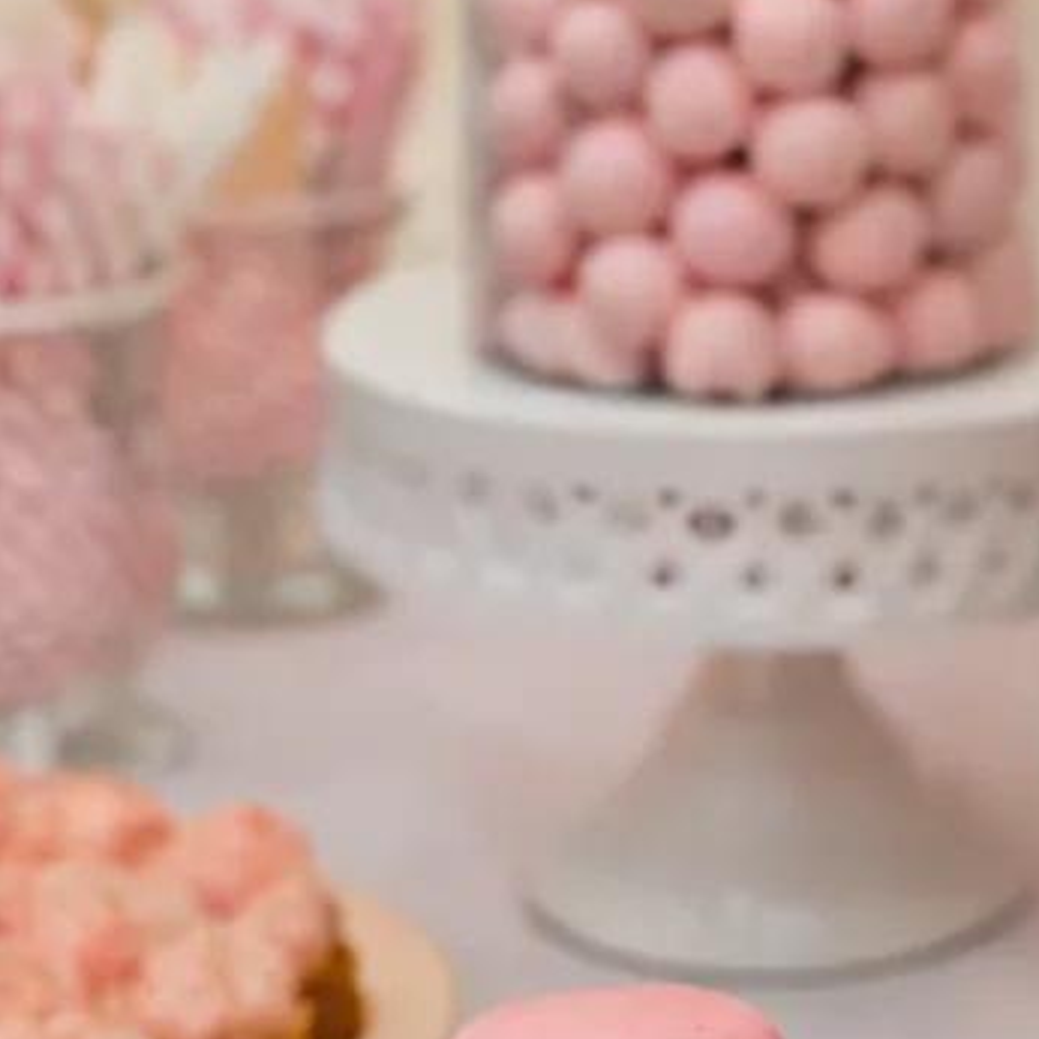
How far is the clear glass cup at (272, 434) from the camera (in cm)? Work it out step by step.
Edge pixels: (286, 205), (251, 629)
True size: about 19.1 cm
Size in pixels = sqrt((286 - 251)^2 + (629 - 205)^2) = 425 px
Focal length: about 3840 px
Depth = focal length * true size / size in pixels = 3840 * 19.1 / 425 = 172.6 cm
